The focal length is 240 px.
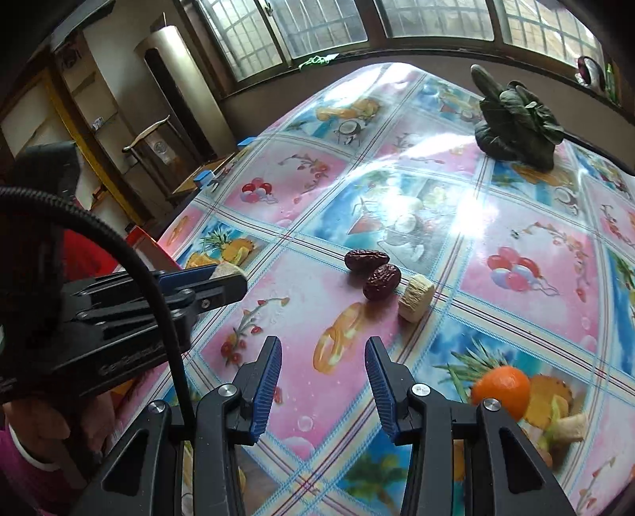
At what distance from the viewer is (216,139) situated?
4.987 ft

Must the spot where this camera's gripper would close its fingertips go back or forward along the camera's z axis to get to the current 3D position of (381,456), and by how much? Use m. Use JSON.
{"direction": "back", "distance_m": 0.023}

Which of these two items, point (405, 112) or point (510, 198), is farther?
point (405, 112)

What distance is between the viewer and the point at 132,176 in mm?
1345

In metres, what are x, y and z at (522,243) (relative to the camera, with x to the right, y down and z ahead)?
(0.165, -0.032, 0.147)

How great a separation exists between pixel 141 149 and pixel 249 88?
85.5 cm

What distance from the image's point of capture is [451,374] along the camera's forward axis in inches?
4.75

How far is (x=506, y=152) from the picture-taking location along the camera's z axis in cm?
20.9

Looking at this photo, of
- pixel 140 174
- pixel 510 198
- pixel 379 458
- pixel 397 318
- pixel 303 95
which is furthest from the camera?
pixel 140 174

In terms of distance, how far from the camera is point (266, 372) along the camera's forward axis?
0.089m

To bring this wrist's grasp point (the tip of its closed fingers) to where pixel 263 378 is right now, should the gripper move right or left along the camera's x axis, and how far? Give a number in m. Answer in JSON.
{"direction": "left", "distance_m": 0.022}

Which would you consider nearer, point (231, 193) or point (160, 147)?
point (231, 193)

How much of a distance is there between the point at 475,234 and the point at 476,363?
10.6cm

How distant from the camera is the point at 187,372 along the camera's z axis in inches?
6.95

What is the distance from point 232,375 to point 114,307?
10.2 cm

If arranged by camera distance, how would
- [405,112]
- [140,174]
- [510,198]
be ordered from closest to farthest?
1. [510,198]
2. [405,112]
3. [140,174]

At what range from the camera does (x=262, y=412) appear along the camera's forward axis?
76 mm

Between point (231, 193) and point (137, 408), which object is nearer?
point (137, 408)

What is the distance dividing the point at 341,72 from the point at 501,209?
1276mm

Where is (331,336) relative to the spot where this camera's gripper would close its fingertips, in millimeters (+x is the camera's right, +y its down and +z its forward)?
(7, -1, 31)

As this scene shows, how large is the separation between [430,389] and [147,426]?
0.315ft

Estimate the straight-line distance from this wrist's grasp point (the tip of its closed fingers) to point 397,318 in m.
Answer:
0.057

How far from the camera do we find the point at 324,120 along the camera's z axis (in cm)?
30.4

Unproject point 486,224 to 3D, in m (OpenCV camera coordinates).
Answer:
(0.143, -0.050, 0.170)

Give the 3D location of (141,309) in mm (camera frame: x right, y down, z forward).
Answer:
(-82, 12, 91)

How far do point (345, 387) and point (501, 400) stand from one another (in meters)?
0.090

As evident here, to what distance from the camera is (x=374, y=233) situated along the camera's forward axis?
0.662 ft
